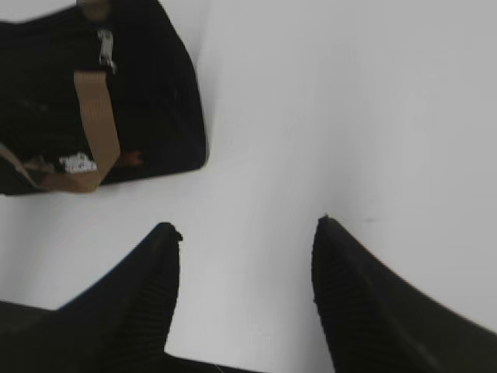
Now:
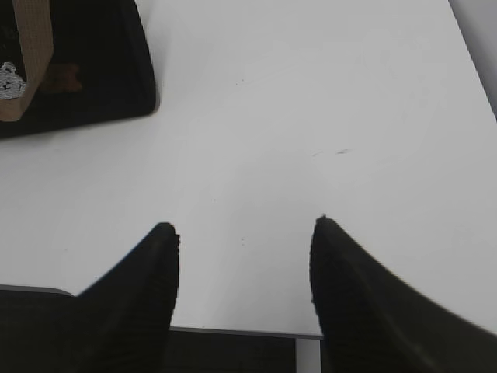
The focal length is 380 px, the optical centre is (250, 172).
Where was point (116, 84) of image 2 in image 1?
[171, 158]
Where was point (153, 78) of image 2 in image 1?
[202, 136]
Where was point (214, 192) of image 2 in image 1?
[254, 251]
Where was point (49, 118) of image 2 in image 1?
[116, 177]
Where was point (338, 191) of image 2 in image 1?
hidden
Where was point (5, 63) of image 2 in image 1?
[79, 153]
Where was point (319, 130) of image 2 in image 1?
[351, 194]
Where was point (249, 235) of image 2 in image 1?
[281, 293]
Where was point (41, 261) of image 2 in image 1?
hidden
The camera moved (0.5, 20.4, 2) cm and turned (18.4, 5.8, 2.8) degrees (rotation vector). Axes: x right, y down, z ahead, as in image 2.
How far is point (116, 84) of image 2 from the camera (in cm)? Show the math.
Match in image 1: (171, 158)
Lens distortion: small
Without the rotation = (171, 158) rotated by (-18.4, -5.8, -2.8) degrees = (128, 290)
Shift in y = 290 − 84 = 206 px
Pixels from centre = 290 − 172 = 118 px
Depth = (focal length × move down − pixels from centre × move ahead) / shift = (380 × 20.4 − 118 × 2) / 206 = (7752 − 236) / 206 = 7516 / 206 = 36.5 cm
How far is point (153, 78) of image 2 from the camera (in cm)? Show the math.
Match in image 1: (202, 136)
Lens distortion: small
Without the rotation = (202, 136) rotated by (-18.4, -5.8, -2.8) degrees = (162, 264)
Shift in y = 264 − 78 = 186 px
Pixels from centre = 264 − 172 = 92 px
Depth = (focal length × move down − pixels from centre × move ahead) / shift = (380 × 20.4 − 92 × 2) / 186 = (7752 − 184) / 186 = 7568 / 186 = 40.7 cm
